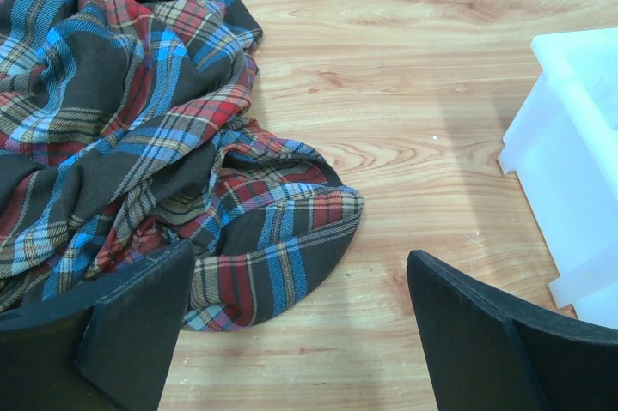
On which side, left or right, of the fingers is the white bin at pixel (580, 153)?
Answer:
Right.
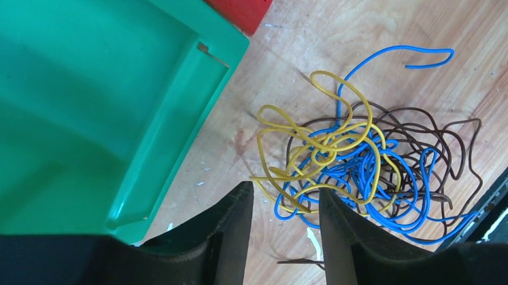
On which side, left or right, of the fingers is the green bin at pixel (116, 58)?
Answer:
Left.
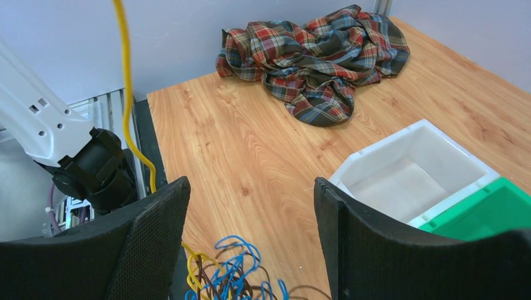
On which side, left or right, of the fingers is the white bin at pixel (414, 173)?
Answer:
Right.
